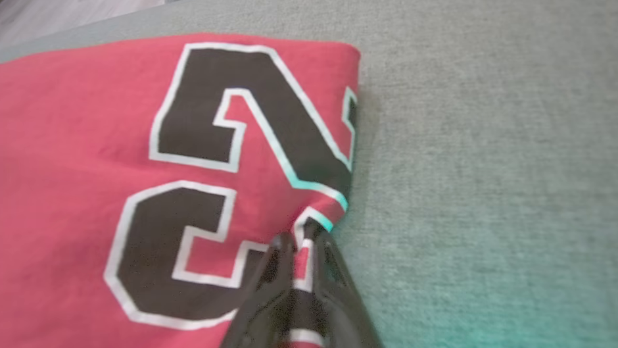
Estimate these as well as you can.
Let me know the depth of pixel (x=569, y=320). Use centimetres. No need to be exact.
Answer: Roughly 7 cm from the viewpoint.
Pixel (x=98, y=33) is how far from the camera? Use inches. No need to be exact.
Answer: Approximately 10 in.
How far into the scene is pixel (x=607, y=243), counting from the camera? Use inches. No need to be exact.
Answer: Somewhere near 3 in.
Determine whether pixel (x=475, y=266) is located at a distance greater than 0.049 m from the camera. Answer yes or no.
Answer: yes
